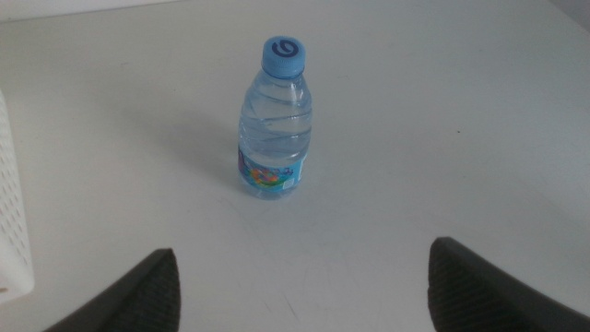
estimated depth of the bottle	321 millimetres.
the bottle breadth	59 millimetres.
